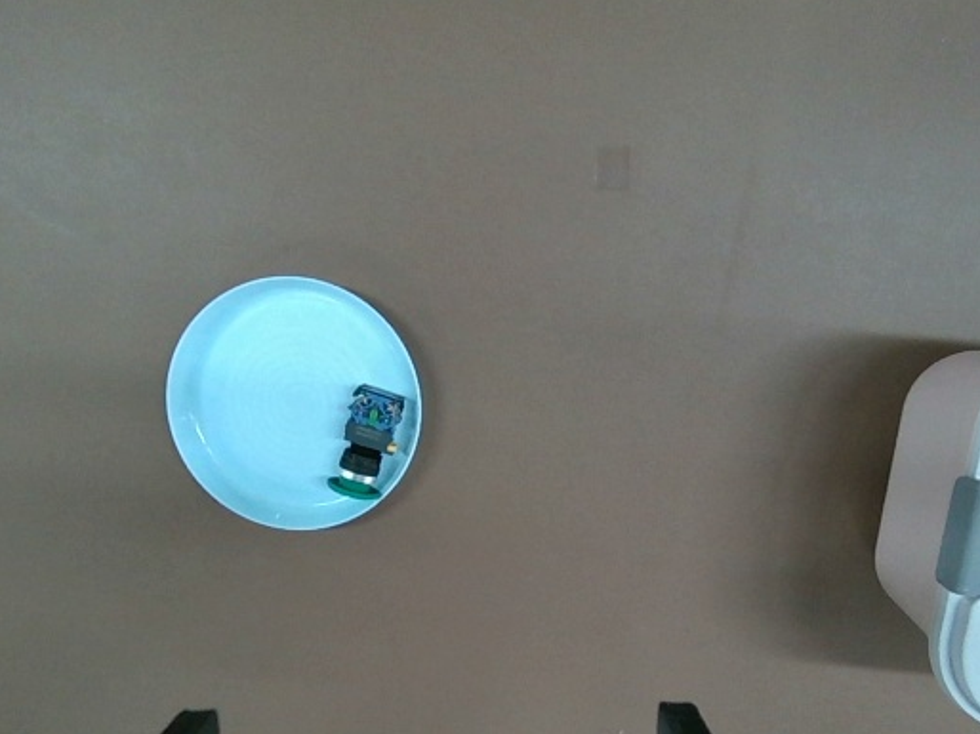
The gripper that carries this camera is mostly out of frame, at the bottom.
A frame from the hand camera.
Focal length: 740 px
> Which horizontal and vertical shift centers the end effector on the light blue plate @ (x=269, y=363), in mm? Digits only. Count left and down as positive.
150, -84
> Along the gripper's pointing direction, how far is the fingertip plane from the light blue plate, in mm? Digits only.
378
